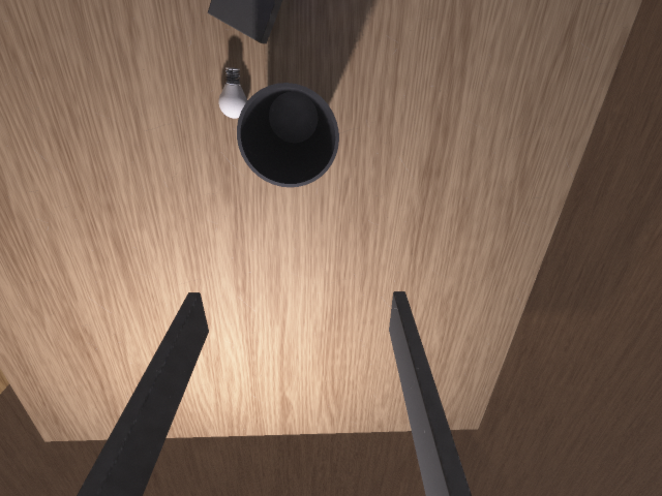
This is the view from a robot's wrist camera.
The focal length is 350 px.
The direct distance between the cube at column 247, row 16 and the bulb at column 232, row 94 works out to 6.8 cm.
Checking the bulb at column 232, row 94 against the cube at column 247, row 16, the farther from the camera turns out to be the bulb.
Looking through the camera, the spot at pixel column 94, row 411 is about 57.2 cm away.
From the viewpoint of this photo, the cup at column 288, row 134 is 37.0 cm away.
